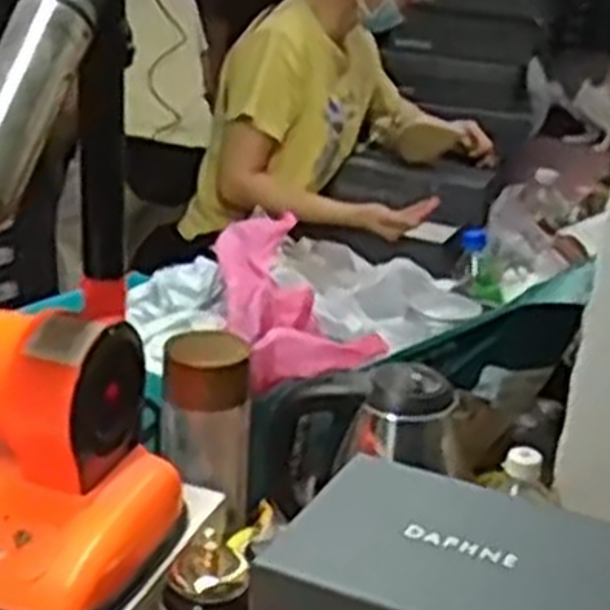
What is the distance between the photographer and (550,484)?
1.078m

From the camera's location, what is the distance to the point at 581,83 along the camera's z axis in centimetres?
281.0

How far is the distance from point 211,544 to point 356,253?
1.024m

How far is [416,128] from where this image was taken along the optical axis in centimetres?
208.2

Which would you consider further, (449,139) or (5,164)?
(449,139)

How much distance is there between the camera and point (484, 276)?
1.433 m

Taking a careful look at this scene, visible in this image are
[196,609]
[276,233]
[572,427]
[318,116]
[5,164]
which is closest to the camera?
[5,164]

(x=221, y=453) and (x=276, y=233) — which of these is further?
(x=276, y=233)

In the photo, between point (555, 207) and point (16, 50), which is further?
point (555, 207)

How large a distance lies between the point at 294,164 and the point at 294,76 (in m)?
0.138

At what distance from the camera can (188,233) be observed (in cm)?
198.9

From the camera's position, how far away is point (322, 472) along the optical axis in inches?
45.97

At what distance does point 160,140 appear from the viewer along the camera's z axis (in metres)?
2.541

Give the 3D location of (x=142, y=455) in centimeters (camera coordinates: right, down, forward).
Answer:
(-14.1, 13.0, 99.3)

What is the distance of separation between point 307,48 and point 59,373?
1.106 metres

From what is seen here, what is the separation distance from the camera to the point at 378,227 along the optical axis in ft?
6.222

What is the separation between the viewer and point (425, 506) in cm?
75.2

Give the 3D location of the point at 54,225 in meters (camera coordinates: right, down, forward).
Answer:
(-0.612, -0.193, 2.843)

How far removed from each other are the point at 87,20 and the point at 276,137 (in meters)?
1.076

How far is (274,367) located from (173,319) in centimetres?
17.6

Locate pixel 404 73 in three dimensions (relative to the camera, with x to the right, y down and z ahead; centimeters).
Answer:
(20.0, -46.6, 238.2)

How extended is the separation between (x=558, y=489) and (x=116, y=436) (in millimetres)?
420

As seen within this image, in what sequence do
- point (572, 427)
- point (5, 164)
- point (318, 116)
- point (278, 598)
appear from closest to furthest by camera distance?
point (278, 598)
point (5, 164)
point (572, 427)
point (318, 116)
